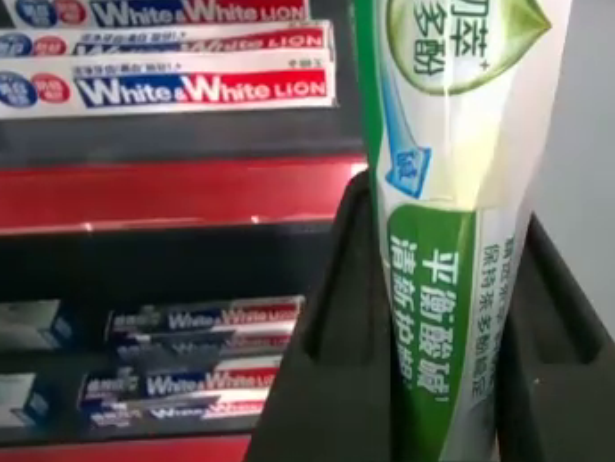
Query: depth of the spot at <159, 214>
[centimetres]
Result: 38.3 cm
Query: Which one is closer to the lens, the spot at <188, 61> or the spot at <245, 300>, in this image?
Result: The spot at <188, 61>
Query: The spot at <134, 400>: how much farther than the spot at <196, 74>? [centimetres]
Result: 28.9 cm
Query: What's the camera's distance to the spot at <255, 264>? [centimetres]
Result: 72.0 cm
Query: is the camera less than 30 cm away from the spot at <54, 352>
True or false?
Result: False
